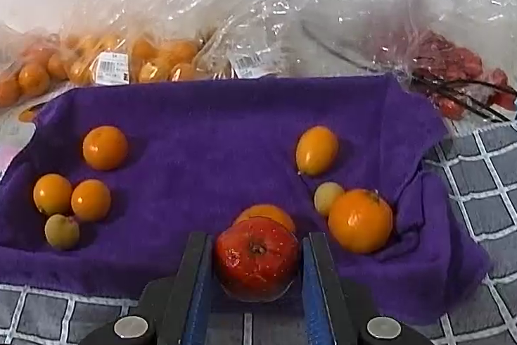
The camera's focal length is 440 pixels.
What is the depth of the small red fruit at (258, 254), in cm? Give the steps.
Real size ~ 2.3 cm
Endpoints: (214, 254), (298, 254)
Size in the image = 298 - 214 = 84 px
Distance = focal length * real size / size in the image = 440 * 2.3 / 84 = 12.0 cm
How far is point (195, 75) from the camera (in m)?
0.430
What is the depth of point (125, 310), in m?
0.269
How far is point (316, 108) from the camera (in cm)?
39.8
